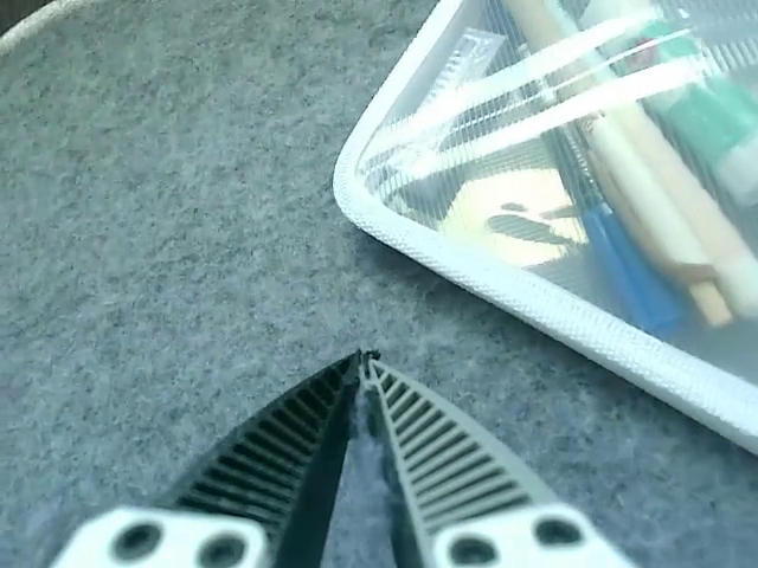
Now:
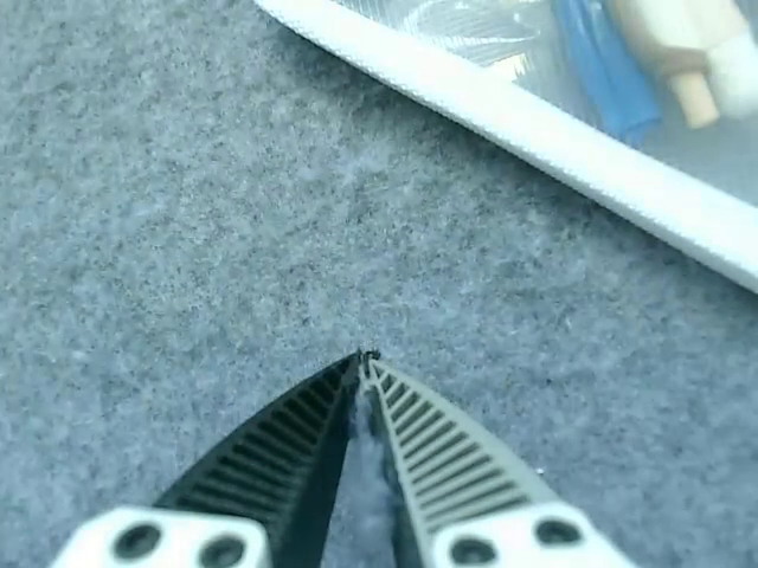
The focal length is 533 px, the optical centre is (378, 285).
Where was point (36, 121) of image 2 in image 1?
[159, 281]
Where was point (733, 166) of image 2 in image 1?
[756, 365]
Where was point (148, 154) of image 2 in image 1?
[251, 316]
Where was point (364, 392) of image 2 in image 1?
moved
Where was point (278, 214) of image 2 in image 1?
hidden
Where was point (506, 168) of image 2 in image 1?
[557, 352]
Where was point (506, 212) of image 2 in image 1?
[559, 390]
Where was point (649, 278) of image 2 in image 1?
[690, 461]
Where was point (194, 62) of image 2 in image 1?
[297, 246]
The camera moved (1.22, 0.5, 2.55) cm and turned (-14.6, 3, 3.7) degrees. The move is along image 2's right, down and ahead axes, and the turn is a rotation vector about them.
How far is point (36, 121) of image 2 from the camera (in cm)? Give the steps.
Same point in image 1: (159, 281)
Lens distortion: small
Without the rotation = (159, 281) rotated by (14.6, -3, -3.7) degrees = (113, 156)
Shift in x = 113 - 36 = 77 px
Pixels from centre = 113 - 378 = -265 px
Depth = (focal length * move right - pixels from centre * move ahead) / shift = (533 * 1.22 - (-265) * 2.55) / 77 = (650.26 - (-675.75)) / 77 = 1326.01 / 77 = 17.2 cm
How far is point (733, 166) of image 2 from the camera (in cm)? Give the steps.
Same point in image 1: (756, 365)
Lens distortion: small
Without the rotation = (756, 365) rotated by (14.6, -3, -3.7) degrees = (715, 205)
Shift in y = 205 - 166 = 39 px
Pixels from centre = 205 - 285 = -80 px
Depth = (focal length * move down - pixels from centre * move ahead) / shift = (533 * 0.5 - (-80) * 2.55) / 39 = (266.5 - (-204)) / 39 = 470.5 / 39 = 12.1 cm
